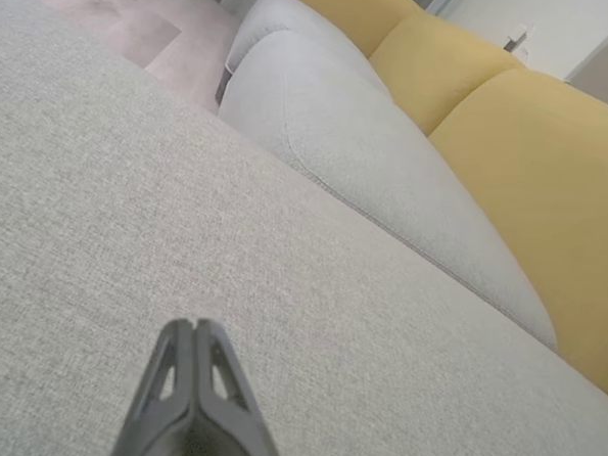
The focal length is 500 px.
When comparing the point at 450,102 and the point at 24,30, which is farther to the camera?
the point at 450,102

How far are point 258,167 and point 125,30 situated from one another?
1.64 meters

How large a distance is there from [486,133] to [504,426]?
1.30 metres

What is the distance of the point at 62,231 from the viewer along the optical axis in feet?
0.60

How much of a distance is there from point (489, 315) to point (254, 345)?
31.7 centimetres

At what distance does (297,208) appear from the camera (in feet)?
1.18

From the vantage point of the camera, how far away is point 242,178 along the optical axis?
13.19 inches

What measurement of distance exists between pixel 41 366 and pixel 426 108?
1.88 m

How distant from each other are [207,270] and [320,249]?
0.11m

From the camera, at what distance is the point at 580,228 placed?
103.4 cm

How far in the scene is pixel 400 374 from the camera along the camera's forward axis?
10.66 inches

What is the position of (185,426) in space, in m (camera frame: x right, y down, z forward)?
(-0.018, 0.030, 0.072)

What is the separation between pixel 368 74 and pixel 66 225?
1.76 metres

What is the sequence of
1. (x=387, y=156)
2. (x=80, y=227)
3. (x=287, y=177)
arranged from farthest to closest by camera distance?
1. (x=387, y=156)
2. (x=287, y=177)
3. (x=80, y=227)

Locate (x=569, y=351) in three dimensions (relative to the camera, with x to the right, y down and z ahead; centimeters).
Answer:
(41.9, 20.1, 87.8)

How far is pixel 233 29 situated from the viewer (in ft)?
10.15

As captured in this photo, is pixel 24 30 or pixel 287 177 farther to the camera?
pixel 287 177

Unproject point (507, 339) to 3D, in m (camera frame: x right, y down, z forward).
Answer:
(0.165, 0.094, 0.446)

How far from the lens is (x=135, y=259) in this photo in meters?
0.20

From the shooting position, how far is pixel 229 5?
354.8 centimetres

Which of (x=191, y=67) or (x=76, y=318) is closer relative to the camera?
(x=76, y=318)

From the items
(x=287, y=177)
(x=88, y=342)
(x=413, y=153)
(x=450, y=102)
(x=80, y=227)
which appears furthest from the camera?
(x=450, y=102)

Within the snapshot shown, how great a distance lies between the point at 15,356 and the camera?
0.14 m
